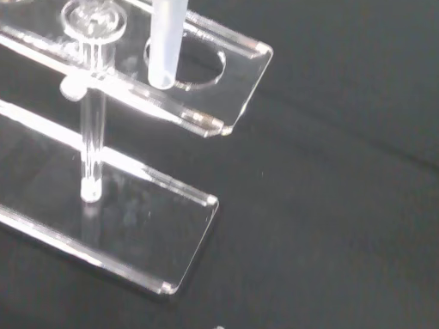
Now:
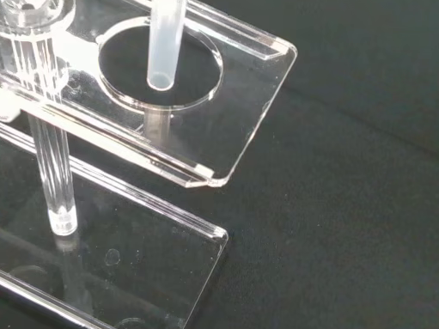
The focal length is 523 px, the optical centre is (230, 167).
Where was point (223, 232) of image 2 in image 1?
[215, 200]
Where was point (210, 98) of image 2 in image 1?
[216, 82]
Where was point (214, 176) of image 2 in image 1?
[224, 126]
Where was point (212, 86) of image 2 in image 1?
[217, 75]
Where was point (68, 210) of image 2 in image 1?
[96, 180]
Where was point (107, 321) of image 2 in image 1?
[127, 264]
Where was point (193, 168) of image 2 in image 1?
[210, 121]
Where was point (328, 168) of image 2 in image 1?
[296, 154]
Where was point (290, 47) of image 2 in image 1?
[269, 49]
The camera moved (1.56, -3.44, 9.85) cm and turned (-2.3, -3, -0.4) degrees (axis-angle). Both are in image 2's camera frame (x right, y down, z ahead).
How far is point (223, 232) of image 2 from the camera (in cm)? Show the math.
In image 1: (215, 200)
Lens distortion: small
With the camera's turn undone = (215, 200) rotated by (2.3, 3, 0.4) degrees = (242, 179)
Disparity in y = 179 − 232 = -53 px
Pixels from centre = 179 − 167 = 12 px
Depth = (focal length × move down − pixels from centre × move ahead) / disparity = (523 × (-3.44) − 12 × 9.85) / (-53) = (-1799.12 − 118.2) / (-53) = -1917.32 / (-53) = 36.2 cm
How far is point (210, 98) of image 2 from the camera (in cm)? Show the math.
In image 1: (216, 82)
Lens distortion: small
With the camera's turn undone = (216, 82) rotated by (2.3, 3, 0.4) degrees = (244, 60)
Disparity in y = 60 − 98 = -38 px
Pixels from centre = 60 − 167 = -107 px
Depth = (focal length × move down − pixels from centre × move ahead) / disparity = (523 × (-3.44) − (-107) × 9.85) / (-38) = (-1799.12 − (-1053.95)) / (-38) = -745.17 / (-38) = 19.6 cm
